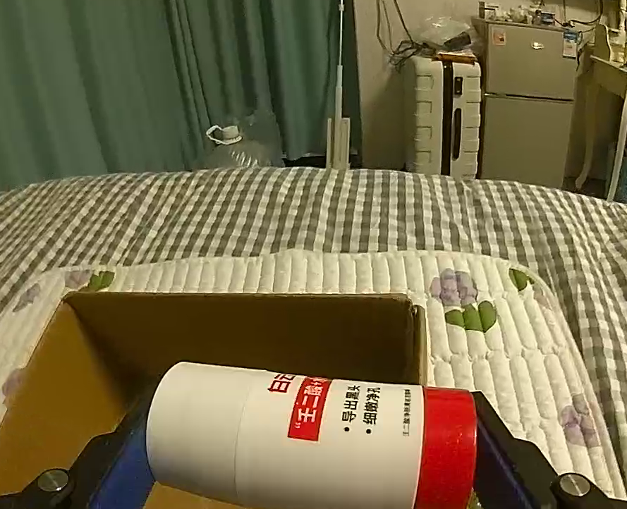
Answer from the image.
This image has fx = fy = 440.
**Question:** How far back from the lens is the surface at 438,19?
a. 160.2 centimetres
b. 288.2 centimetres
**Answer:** a. 160.2 centimetres

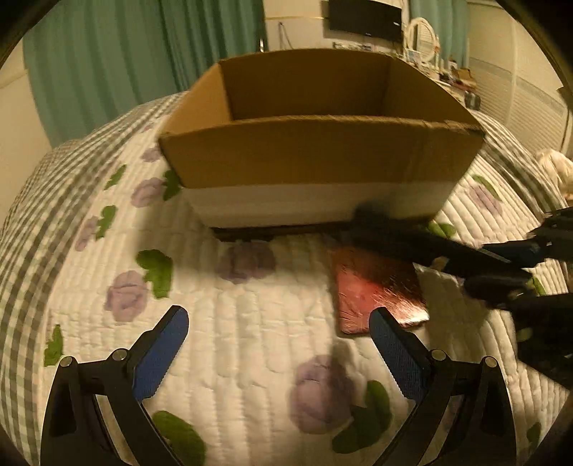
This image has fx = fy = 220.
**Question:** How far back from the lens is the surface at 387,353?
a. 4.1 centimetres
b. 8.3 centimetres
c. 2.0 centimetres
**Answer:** b. 8.3 centimetres

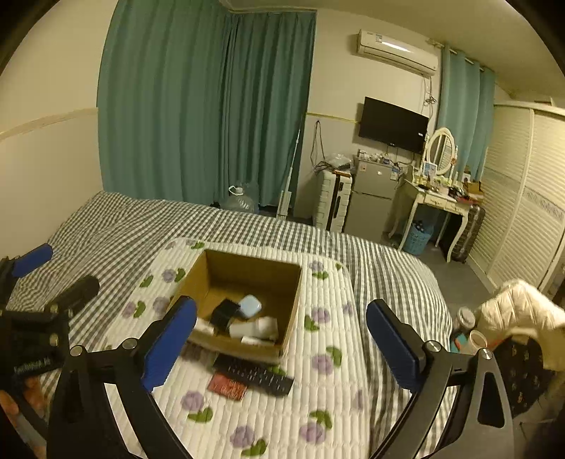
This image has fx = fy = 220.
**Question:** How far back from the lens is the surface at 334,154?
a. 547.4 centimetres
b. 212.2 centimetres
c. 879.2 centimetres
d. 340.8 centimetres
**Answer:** b. 212.2 centimetres

